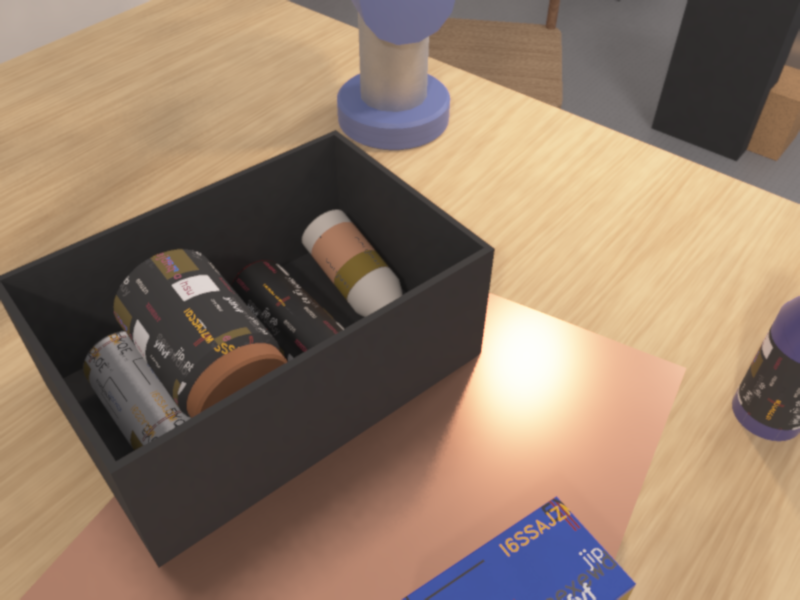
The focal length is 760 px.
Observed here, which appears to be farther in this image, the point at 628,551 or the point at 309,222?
the point at 309,222

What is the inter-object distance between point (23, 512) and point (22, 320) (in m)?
0.143

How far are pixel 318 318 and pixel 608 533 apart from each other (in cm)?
26.5

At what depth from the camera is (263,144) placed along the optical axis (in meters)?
0.857

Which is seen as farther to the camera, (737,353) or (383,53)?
(383,53)

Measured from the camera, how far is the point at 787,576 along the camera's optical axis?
0.509 m

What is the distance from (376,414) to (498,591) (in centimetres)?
18.9

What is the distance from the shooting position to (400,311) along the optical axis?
522mm

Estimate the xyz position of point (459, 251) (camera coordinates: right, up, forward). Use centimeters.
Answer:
(4.6, 3.8, 58.6)

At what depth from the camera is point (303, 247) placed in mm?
717

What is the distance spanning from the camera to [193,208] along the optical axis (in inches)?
23.82

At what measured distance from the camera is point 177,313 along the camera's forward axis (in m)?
0.508

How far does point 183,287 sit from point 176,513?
0.492 feet

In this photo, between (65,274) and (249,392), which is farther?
(65,274)

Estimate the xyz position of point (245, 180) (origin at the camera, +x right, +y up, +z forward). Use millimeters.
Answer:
(-127, 99, 623)

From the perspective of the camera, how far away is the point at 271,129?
87.8 centimetres

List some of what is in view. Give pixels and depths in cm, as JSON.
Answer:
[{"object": "bottle", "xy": [351, 263], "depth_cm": 63.6}]

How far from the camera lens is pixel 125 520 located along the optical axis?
534 millimetres
